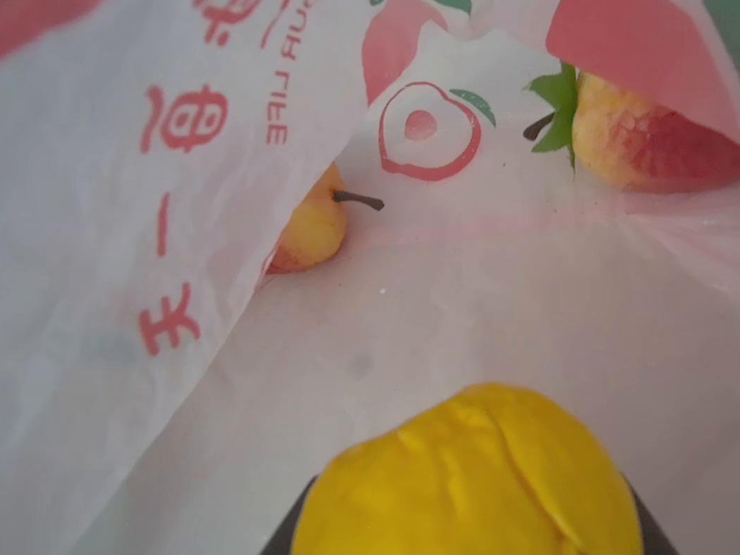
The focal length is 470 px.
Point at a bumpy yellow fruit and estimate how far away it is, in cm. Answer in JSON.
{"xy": [468, 525], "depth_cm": 6.3}
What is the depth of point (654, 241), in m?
0.162
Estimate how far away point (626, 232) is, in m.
0.167
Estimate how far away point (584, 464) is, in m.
0.072
